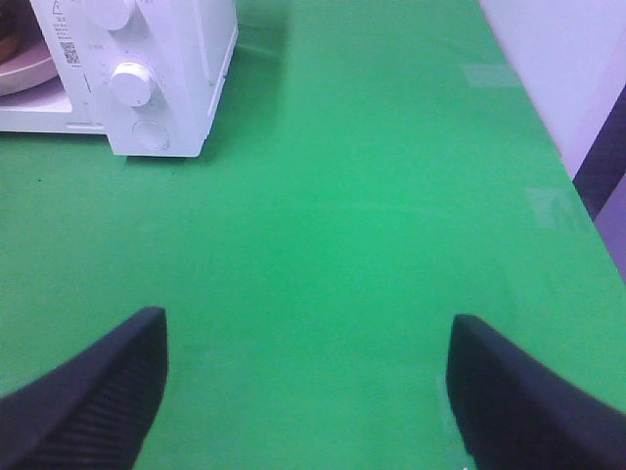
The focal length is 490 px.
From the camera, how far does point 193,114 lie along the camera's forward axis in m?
0.480

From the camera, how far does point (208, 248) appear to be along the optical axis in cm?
45.3

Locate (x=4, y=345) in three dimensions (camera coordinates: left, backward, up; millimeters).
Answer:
(242, -387, -100)

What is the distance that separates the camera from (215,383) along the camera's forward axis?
0.367m

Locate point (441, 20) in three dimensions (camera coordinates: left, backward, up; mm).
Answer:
(-197, -759, 304)

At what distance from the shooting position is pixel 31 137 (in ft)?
1.823

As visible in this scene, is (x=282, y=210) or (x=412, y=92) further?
(x=412, y=92)

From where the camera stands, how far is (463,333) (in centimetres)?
11.4

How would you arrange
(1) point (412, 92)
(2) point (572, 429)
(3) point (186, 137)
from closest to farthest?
(2) point (572, 429), (3) point (186, 137), (1) point (412, 92)

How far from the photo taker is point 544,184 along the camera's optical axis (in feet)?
1.689

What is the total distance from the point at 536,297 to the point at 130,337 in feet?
1.305

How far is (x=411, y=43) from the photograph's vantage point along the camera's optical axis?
0.711 m

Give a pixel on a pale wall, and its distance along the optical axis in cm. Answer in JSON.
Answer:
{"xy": [567, 60], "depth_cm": 55.9}

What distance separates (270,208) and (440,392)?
231 millimetres

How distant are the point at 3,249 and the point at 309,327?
0.290 metres

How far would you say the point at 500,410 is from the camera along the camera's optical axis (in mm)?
96

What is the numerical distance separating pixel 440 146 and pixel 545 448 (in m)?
0.502

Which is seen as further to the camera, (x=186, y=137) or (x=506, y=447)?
(x=186, y=137)
